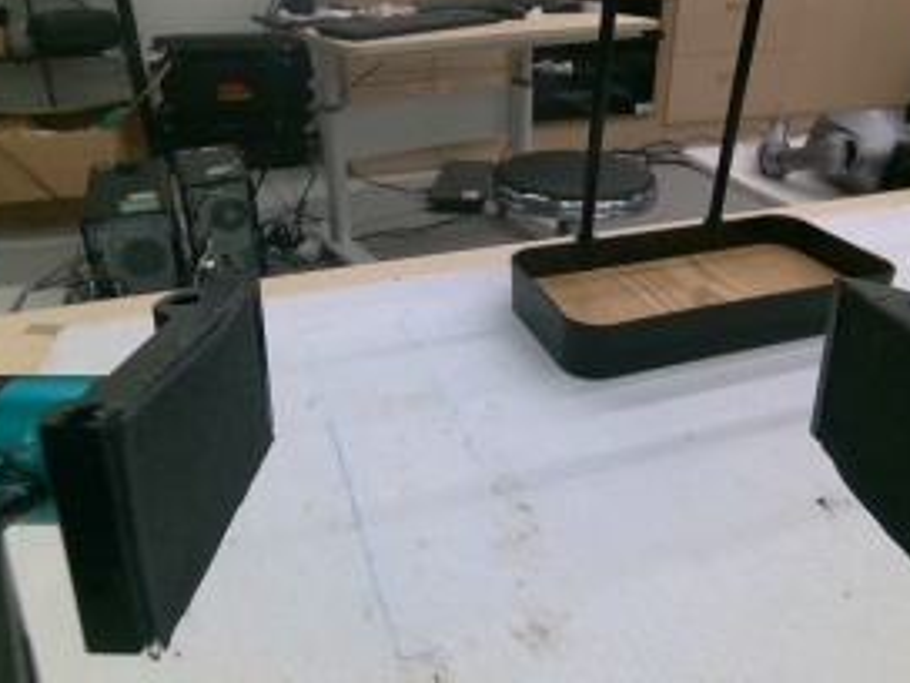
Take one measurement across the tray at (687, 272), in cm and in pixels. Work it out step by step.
True size: about 21.1 cm
Opposite edges: (522, 319), (893, 266)
Size in pixels = sqrt((893 - 522)^2 + (319 - 266)^2) = 375 px
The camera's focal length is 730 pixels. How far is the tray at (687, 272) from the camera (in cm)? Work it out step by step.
Distance from the camera = focal length * true size / size in pixels = 730 * 21.1 / 375 = 41.1 cm
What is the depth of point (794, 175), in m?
2.509
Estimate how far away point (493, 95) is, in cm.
208.7
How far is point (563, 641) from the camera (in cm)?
22.7
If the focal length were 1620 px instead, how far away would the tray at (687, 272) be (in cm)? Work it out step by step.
Distance from the camera = focal length * true size / size in pixels = 1620 * 21.1 / 375 = 91.2 cm
